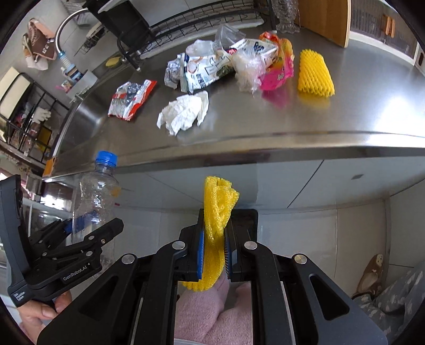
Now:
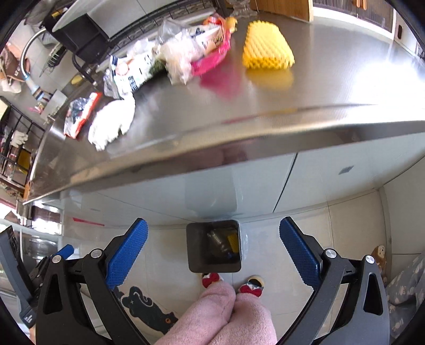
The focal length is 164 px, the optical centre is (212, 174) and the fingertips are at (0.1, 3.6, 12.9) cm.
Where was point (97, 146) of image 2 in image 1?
[171, 132]
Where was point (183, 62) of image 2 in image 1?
[254, 78]
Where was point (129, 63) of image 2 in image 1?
[197, 62]
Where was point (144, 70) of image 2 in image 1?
[210, 71]
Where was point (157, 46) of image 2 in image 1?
[223, 52]
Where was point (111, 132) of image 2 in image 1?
[187, 122]
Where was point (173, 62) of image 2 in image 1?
[244, 74]
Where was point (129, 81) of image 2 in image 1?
[197, 79]
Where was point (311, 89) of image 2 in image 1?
[348, 116]
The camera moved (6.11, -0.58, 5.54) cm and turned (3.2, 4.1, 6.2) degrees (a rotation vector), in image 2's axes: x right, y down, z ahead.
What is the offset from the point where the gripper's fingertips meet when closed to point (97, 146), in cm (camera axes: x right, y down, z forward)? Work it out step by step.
In image 1: (171, 132)
Lens distortion: too large to triangulate
Estimated depth ≈ 16.3 cm
Right of the camera ≈ -14.1 cm
Down from the camera ≈ -3.4 cm
Offset = (right, down, depth) - fingertips = (-14.1, -3.4, 16.3) - (0.1, 3.6, 12.9) = (-14.2, -7.0, 3.4) cm
Between the fingers? no
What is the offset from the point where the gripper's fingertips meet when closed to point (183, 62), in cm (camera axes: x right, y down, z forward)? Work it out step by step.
In image 1: (254, 78)
Lens distortion: too large to triangulate
Estimated depth ≈ 14.7 cm
Right of the camera ≈ -3.1 cm
Down from the camera ≈ -12.2 cm
Offset = (right, down, depth) - fingertips = (-3.1, -12.2, 14.7) - (0.1, 3.6, 12.9) = (-3.2, -15.8, 1.8) cm
Between the fingers? no
